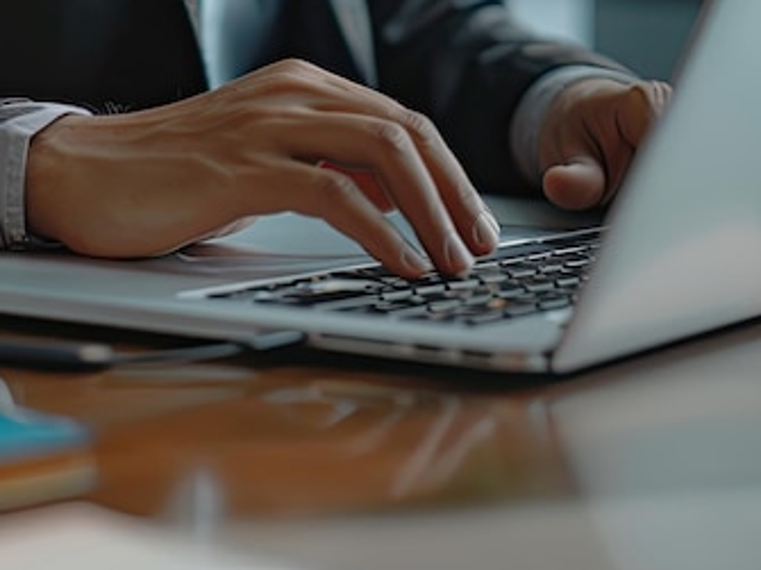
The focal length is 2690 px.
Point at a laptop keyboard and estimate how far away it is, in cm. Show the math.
Pixel: (441, 296)
Opposite edges: (210, 296), (587, 273)
Apparent span = sqrt((587 - 210)^2 + (296 - 273)^2) = 378 px
Real span: about 14.0 cm
Depth = focal length * real span / apparent span = 2690 * 14.0 / 378 = 99.6 cm
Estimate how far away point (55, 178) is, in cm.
110.5
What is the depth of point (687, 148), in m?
0.85
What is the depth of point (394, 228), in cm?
102.7
